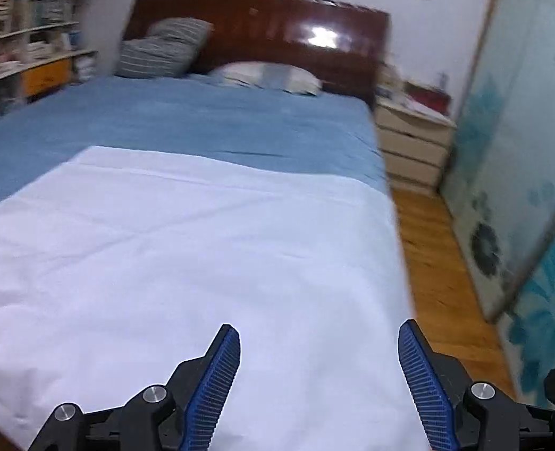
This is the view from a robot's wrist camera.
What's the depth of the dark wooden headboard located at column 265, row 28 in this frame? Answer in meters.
1.667 m
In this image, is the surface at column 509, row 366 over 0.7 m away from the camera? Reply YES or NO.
YES
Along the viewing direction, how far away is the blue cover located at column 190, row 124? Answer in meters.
0.942 m
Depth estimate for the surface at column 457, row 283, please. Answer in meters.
1.281 m
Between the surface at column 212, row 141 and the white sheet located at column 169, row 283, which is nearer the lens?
The white sheet located at column 169, row 283
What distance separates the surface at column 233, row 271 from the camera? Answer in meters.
0.398 m
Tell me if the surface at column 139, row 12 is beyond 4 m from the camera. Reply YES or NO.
NO
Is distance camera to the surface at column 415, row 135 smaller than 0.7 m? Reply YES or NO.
NO
